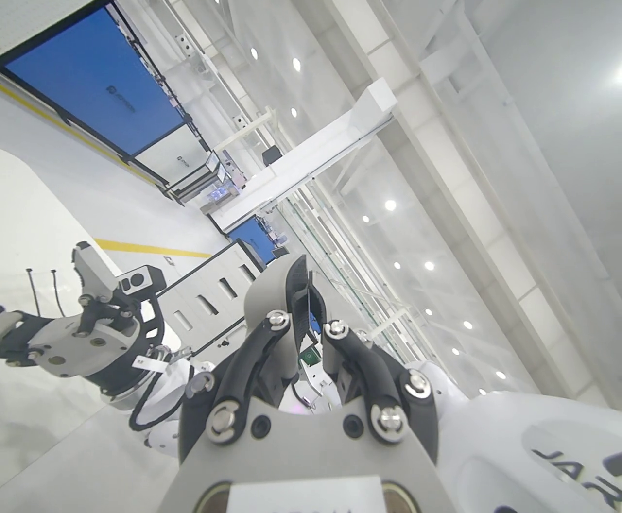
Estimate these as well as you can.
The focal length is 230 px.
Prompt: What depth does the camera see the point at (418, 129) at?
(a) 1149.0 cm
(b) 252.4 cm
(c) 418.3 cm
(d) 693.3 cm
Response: b

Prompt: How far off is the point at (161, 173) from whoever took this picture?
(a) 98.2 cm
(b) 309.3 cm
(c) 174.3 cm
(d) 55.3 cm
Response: b

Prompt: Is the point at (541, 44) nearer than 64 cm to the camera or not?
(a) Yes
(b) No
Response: b

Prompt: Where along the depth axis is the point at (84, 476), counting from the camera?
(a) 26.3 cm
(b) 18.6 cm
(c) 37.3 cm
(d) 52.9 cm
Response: a

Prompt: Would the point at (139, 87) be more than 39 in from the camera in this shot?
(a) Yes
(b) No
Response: a

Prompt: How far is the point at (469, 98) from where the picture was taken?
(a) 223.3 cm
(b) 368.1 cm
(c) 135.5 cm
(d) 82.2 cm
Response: a

